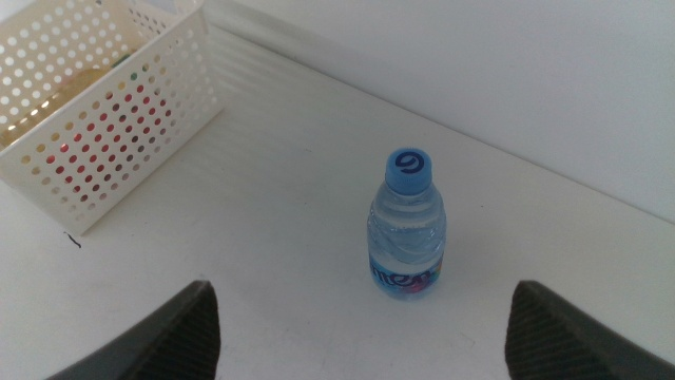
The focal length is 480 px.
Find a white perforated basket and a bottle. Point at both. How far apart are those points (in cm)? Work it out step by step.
White perforated basket: at (76, 164), depth: about 44.5 cm
Bottle: at (406, 217), depth: about 34.6 cm
Difference across the image: about 29.5 cm
Depth difference = 44.5 - 34.6 = 9.9 cm
Total distance = sqrt(difference across the image^2 + depth difference^2) = sqrt(29.5^2 + 9.9^2) = 31.1 cm
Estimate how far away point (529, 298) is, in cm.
10.6
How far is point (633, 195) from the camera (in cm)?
47.4
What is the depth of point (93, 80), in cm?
60.4
